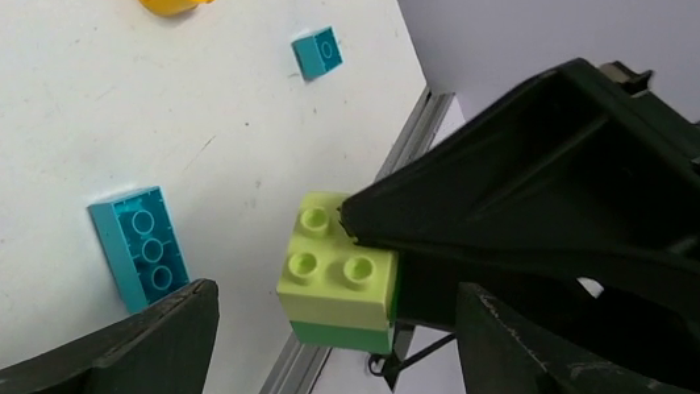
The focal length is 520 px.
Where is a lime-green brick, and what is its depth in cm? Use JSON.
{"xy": [338, 283], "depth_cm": 14.6}
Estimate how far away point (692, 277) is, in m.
0.119
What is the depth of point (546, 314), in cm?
18.0
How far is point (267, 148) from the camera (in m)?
0.393
